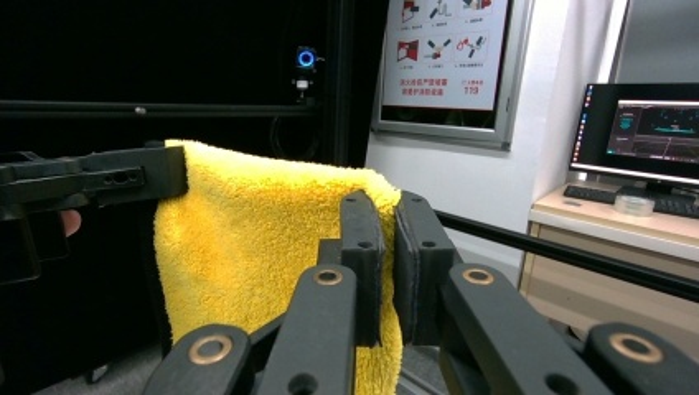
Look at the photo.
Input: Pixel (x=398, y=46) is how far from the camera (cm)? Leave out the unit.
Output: 147.6
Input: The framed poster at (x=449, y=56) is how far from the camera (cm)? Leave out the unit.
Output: 134.1
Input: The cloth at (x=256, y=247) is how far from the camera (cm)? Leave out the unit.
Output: 15.5
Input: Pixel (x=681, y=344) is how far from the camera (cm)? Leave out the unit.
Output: 106.5
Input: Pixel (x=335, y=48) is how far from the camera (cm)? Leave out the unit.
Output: 132.8
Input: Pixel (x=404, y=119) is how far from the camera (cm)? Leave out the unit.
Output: 152.3
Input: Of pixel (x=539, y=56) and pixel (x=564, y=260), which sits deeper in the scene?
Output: pixel (x=539, y=56)
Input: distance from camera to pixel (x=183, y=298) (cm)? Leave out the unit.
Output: 18.4
